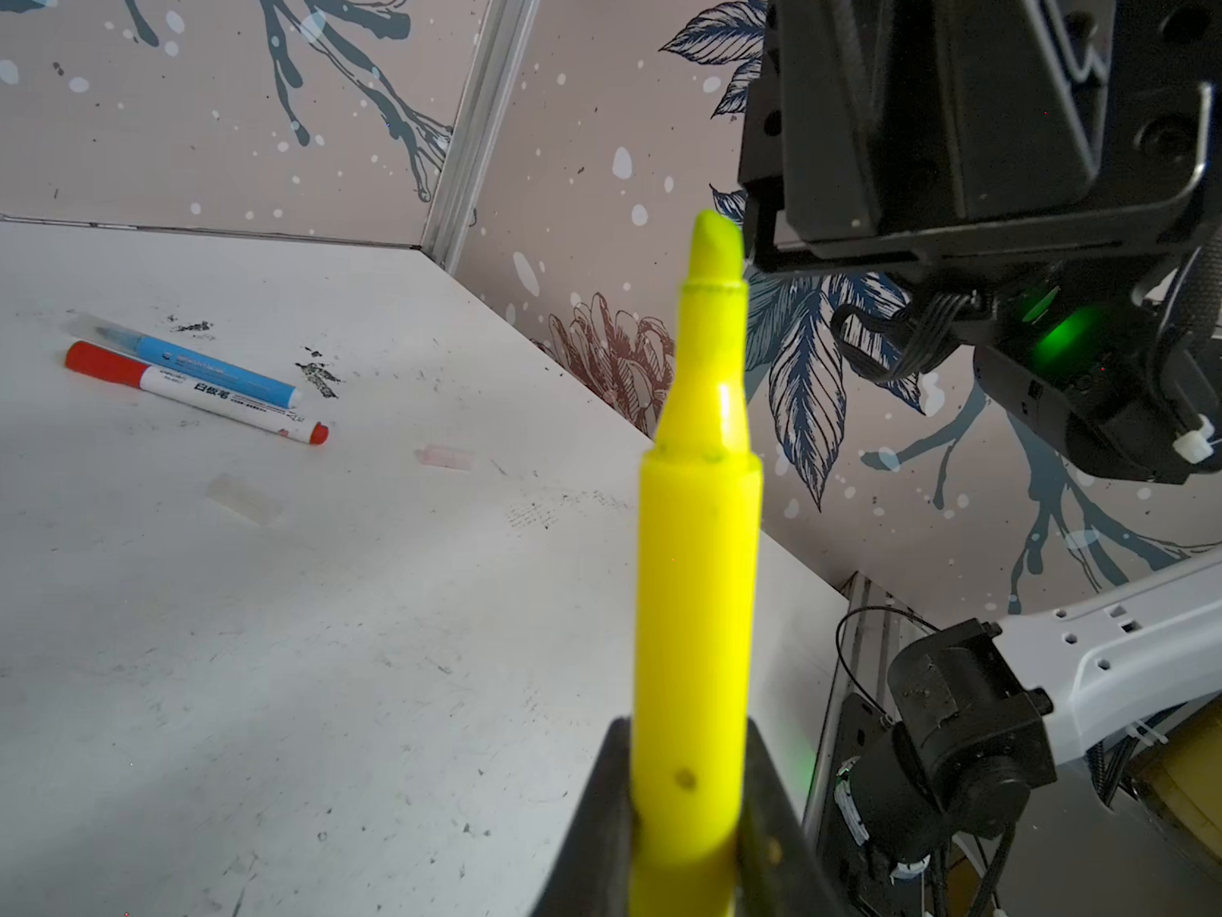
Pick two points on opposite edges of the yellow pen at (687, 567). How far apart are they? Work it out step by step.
Physical size: about 1.4 cm
Opposite edges: (638, 566), (754, 570)
Size in pixels = sqrt((754 - 638)^2 + (570 - 566)^2) = 116 px
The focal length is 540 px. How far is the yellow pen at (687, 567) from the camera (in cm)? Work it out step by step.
Depth = focal length * physical size / size in pixels = 540 * 1.4 / 116 = 6.5 cm
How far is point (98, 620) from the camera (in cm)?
24.9
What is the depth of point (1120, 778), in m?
0.57
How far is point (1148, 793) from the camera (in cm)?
56.0
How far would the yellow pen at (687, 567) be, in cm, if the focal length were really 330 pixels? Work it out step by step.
Depth = focal length * physical size / size in pixels = 330 * 1.4 / 116 = 4.0 cm
